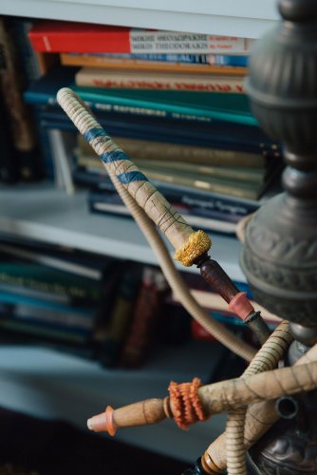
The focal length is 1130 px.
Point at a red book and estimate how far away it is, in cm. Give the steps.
Pixel: (127, 41)
Opposite edges: (28, 35), (249, 47)
Size in pixels = √((249 - 28)² + (47 - 35)²) = 221 px
Actual size ≈ 25.0 cm
Depth = focal length · actual size / size in pixels = 1130 · 25.0 / 221 = 127.8 cm
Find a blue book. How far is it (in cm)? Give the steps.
Pixel: (170, 130)
Opposite edges: (37, 115), (278, 145)
Size in pixels = √((278 - 37)² + (145 - 115)²) = 243 px
Actual size ≈ 28.3 cm
Depth = focal length · actual size / size in pixels = 1130 · 28.3 / 243 = 131.6 cm
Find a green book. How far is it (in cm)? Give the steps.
Pixel: (172, 104)
Opposite edges: (71, 86), (251, 113)
Size in pixels = √((251 - 71)² + (113 - 86)²) = 182 px
Actual size ≈ 20.9 cm
Depth = focal length · actual size / size in pixels = 1130 · 20.9 / 182 = 129.8 cm
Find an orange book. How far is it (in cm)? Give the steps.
Pixel: (148, 65)
Opposite edges: (61, 59), (245, 72)
Size in pixels = √((245 - 61)² + (72 - 59)²) = 184 px
Actual size ≈ 21.4 cm
Depth = focal length · actual size / size in pixels = 1130 · 21.4 / 184 = 131.4 cm
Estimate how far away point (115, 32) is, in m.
1.274
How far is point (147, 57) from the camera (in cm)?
128.6
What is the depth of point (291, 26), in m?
0.785
